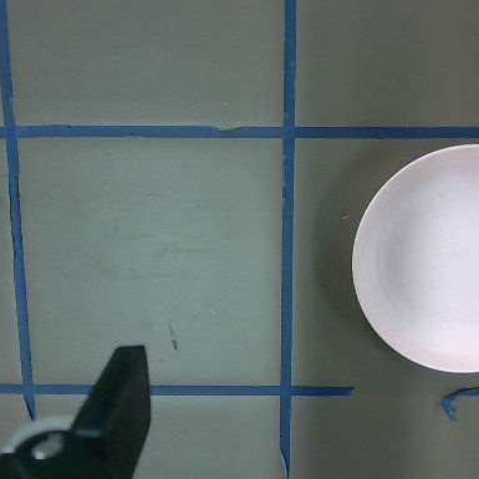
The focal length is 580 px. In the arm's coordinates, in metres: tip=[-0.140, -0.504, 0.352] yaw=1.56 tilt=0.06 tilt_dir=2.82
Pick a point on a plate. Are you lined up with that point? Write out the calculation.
Plate: at (470, 250)
Going straight down, the gripper lands at: (295, 203)
Gap right in the image ~ 0.152 m
Gap up in the image ~ -0.043 m
Image right, in the arm's axes = (cos(yaw), sin(yaw)) = (cos(1.56), sin(1.56)) = (0.011, 1.000)
Image up, in the arm's axes = (-sin(yaw), cos(yaw)) = (-1.000, 0.011)
Move = gap right * image right + gap up * image up = 0.152 * (0.011, 1.000) + (-0.043) * (-1.000, 0.011) = (0.045, 0.152) m
Goal = tip + move = (-0.140, -0.504) + (0.045, 0.152) = (-0.095, -0.352) m
Distance to move = sqrt(0.045**2 + 0.152**2) = 0.159 m
Lined up (within 0.02 m)? 0.159 >= 0.02, so no
